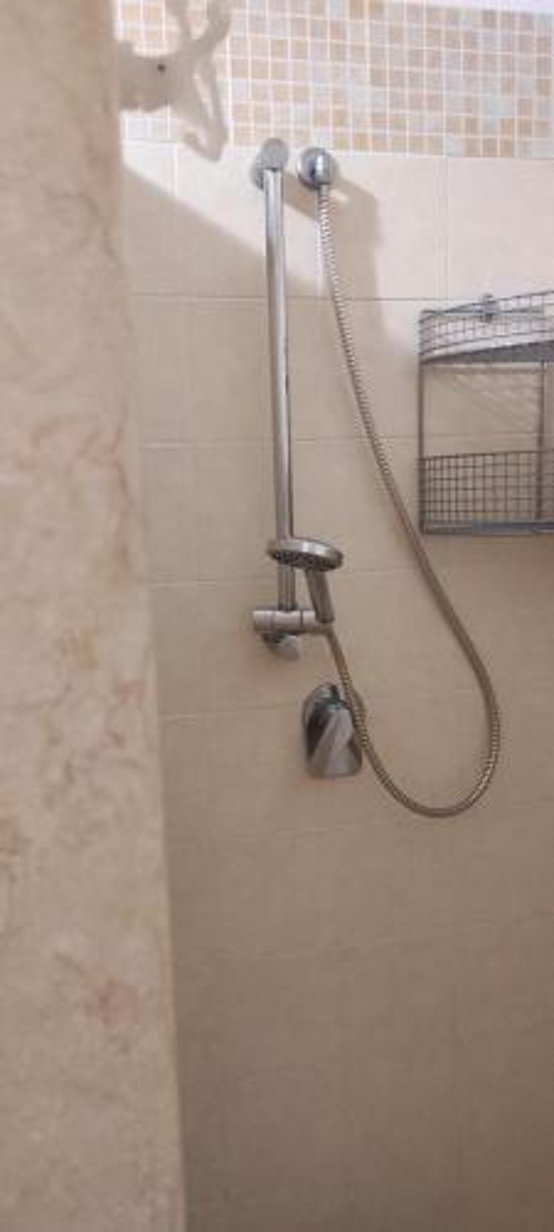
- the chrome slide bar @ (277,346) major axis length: 0.6 meters
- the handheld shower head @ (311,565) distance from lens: 1.2 meters
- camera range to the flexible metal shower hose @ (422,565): 1.4 meters
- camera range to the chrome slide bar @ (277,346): 1.3 meters
